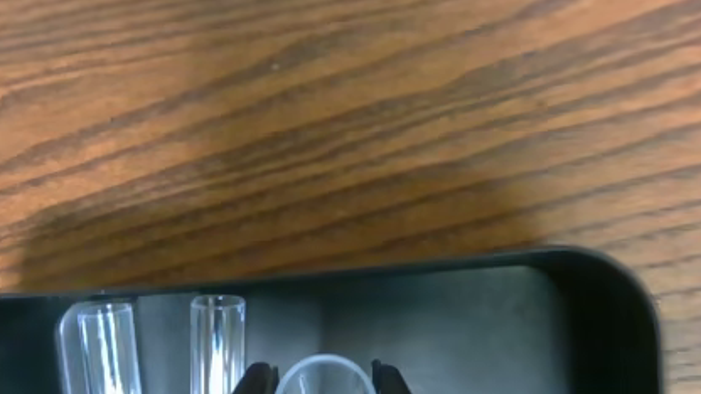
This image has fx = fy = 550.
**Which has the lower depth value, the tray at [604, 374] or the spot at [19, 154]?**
tray at [604, 374]

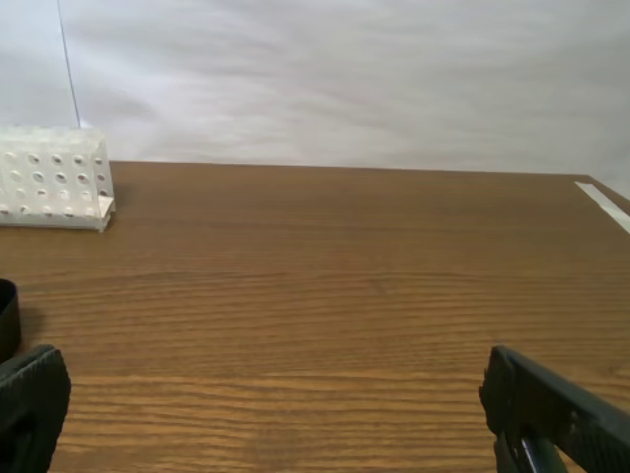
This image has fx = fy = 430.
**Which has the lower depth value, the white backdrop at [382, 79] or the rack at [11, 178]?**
rack

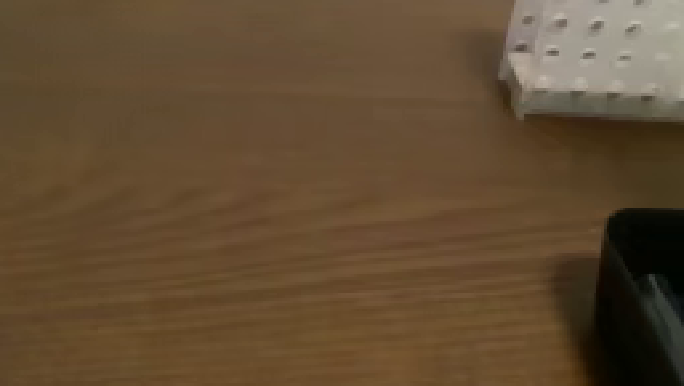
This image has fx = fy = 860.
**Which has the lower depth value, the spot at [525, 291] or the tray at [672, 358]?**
tray at [672, 358]

